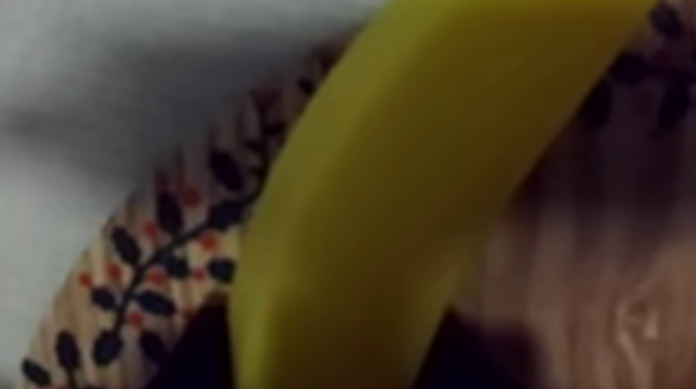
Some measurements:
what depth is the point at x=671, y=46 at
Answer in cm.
13.1 cm
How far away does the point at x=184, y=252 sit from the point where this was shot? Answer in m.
0.148 m
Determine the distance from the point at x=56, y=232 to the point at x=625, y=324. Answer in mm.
127 mm
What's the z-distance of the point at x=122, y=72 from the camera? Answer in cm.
16.4 cm
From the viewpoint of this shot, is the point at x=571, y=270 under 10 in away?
yes
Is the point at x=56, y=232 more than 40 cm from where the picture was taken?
no
